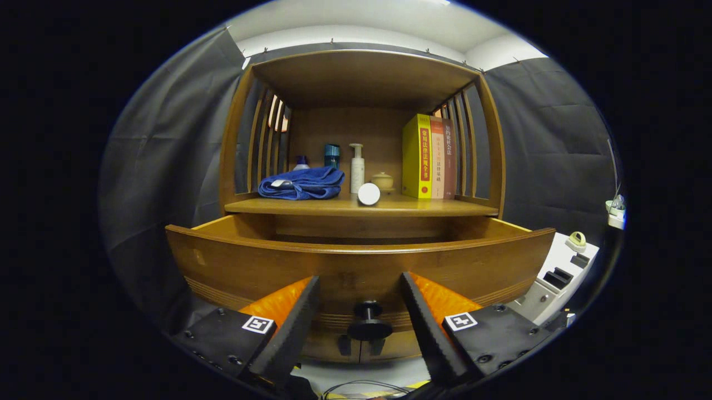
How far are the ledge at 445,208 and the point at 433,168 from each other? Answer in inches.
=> 8.3 inches
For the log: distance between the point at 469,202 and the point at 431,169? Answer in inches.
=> My estimate is 5.9 inches.
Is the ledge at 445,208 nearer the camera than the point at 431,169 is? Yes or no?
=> yes
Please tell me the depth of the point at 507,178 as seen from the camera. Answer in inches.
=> I'd say 40.2 inches.
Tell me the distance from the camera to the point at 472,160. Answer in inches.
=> Looks like 15.4 inches.
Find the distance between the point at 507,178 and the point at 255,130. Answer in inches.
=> Best guess: 59.4 inches.
